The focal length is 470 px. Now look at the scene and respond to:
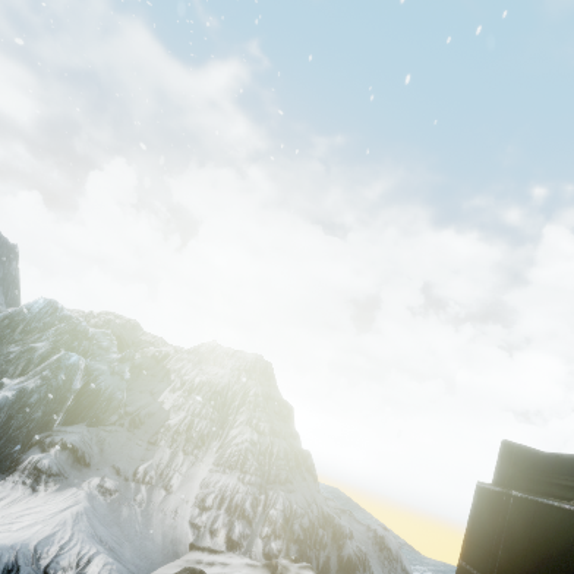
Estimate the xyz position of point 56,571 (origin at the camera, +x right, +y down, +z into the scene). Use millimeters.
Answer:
(-3581, 4446, 6683)

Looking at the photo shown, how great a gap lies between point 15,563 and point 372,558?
31.5 feet

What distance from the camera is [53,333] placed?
1367cm

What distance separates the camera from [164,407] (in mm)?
12875

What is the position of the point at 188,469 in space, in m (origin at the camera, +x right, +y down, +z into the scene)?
(-2.43, 4.55, 10.96)

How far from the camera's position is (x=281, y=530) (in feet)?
32.4

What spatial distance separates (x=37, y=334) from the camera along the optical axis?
1362 centimetres

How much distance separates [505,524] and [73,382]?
400 inches

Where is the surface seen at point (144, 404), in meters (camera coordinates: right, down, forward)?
(-4.07, 3.45, 12.96)

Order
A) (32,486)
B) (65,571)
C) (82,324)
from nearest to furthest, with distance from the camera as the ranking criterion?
(65,571)
(32,486)
(82,324)

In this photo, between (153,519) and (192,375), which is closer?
(153,519)

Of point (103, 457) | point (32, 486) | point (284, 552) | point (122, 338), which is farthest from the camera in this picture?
point (122, 338)

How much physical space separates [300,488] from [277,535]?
197 cm

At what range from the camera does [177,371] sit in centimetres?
1480

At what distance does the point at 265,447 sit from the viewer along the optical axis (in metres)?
11.7

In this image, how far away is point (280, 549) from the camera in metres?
9.56

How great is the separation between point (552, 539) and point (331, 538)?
626 centimetres

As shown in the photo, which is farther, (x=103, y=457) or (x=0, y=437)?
(x=103, y=457)

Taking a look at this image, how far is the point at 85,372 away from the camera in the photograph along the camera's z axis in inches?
495

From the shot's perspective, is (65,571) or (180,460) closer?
(65,571)

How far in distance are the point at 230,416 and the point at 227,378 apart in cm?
137

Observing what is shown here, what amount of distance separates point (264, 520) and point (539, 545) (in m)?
5.89

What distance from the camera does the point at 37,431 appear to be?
10316 millimetres
